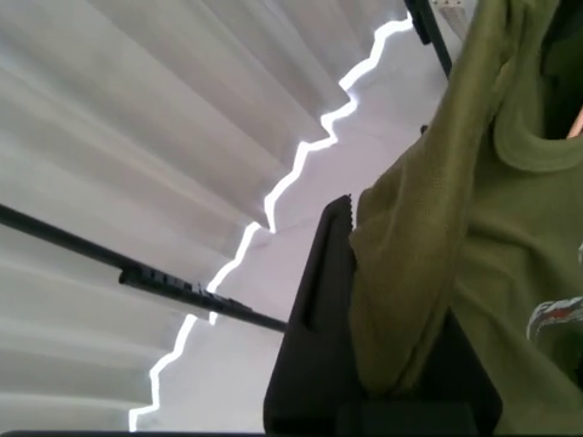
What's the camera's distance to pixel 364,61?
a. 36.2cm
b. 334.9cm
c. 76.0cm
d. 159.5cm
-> d
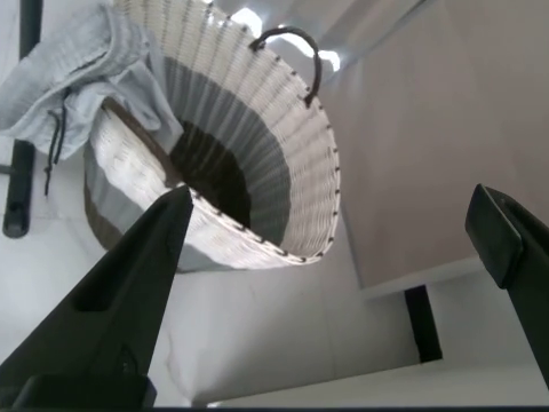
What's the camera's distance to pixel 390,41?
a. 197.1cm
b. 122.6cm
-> b
